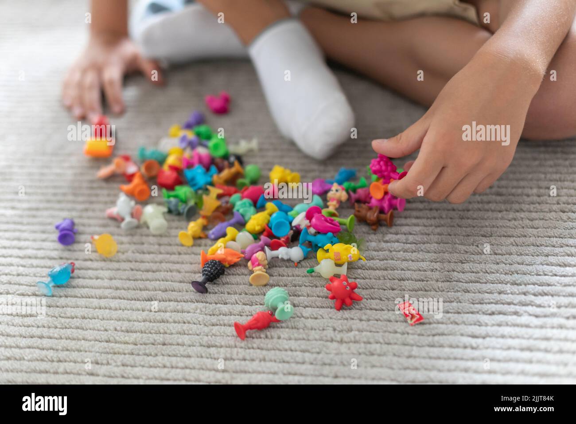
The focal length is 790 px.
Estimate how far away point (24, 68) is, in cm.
75.4
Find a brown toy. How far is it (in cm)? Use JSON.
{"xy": [372, 216], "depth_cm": 55.5}
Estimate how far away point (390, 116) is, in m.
0.645
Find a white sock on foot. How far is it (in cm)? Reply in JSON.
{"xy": [303, 90], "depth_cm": 61.0}
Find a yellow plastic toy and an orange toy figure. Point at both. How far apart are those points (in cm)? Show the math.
Yellow plastic toy: at (339, 253), depth ≈ 52.9 cm
Orange toy figure: at (222, 257), depth ≈ 53.8 cm
Offset in the image plane ≈ 8.0 cm
Depth offset = 53.8 − 52.9 = 0.9 cm
Distance = √(offset in the image plane² + depth offset²) = √(8.0² + 0.9²) = 8.1 cm
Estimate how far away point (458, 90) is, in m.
0.507
